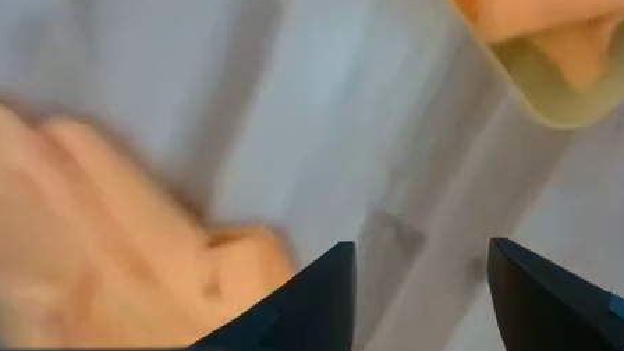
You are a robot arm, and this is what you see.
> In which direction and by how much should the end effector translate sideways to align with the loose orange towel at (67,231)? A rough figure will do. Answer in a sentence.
Compared with the fingertips, the loose orange towel at (67,231) sits off to the side by 21 cm left.
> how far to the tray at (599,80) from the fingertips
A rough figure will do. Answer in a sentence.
The Euclidean distance from the gripper fingertips to the tray at (599,80) is 18 cm.
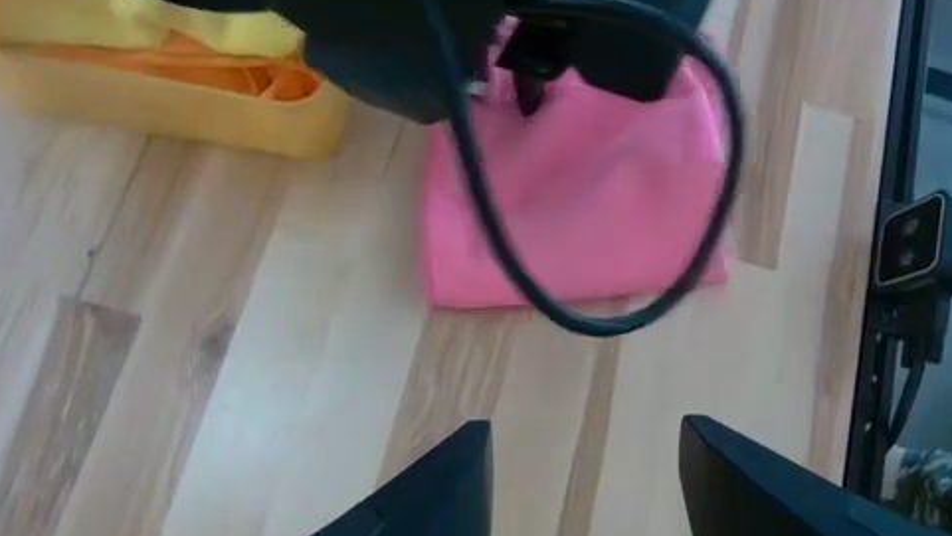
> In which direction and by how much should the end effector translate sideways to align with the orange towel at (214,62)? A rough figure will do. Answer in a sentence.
Compared with the fingertips, the orange towel at (214,62) sits off to the side by 15 cm left.
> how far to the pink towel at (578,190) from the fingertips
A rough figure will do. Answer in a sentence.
The Euclidean distance from the gripper fingertips to the pink towel at (578,190) is 25 cm.
